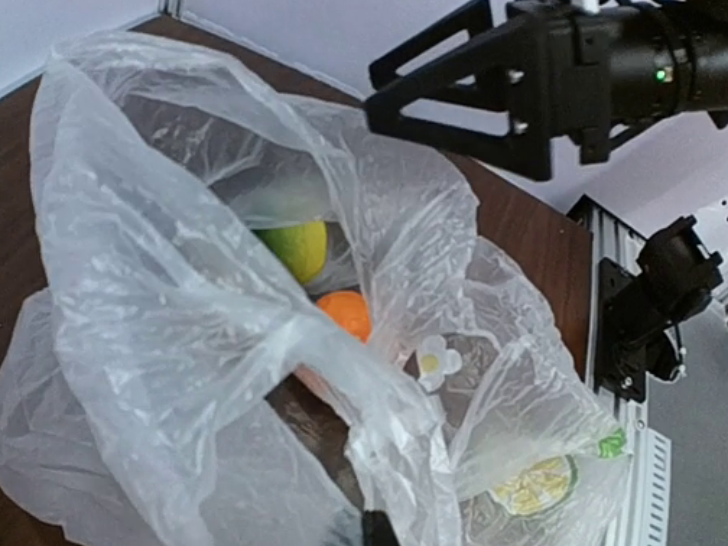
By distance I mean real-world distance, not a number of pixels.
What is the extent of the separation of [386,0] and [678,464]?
0.649 meters

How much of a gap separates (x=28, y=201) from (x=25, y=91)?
0.620 feet

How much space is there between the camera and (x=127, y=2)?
1.890 ft

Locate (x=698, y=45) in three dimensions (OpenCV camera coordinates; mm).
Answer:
(153, -105, 171)

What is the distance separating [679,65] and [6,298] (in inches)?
17.64

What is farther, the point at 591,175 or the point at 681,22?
the point at 591,175

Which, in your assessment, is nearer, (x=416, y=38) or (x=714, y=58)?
(x=714, y=58)

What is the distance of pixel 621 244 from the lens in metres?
0.625

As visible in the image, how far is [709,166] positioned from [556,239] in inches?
10.41

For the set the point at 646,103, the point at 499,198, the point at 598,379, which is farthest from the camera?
the point at 499,198

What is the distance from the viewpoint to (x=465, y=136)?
7.47 inches

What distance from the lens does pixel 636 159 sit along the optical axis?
23.34 inches

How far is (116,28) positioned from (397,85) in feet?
2.008

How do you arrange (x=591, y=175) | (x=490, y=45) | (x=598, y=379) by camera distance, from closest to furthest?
1. (x=490, y=45)
2. (x=598, y=379)
3. (x=591, y=175)

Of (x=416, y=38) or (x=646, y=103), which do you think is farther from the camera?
(x=416, y=38)

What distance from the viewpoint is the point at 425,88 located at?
18.2 cm

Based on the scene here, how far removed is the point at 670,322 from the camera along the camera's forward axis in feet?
1.426

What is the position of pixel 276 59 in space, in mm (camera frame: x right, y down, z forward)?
(-129, -318, 672)

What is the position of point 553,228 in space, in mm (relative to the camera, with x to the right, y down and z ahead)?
(241, -56, 585)

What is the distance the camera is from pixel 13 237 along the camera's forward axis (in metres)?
0.335

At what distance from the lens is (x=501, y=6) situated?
1.704 ft

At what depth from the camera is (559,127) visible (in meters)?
0.177

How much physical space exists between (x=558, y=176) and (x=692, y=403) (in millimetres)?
361
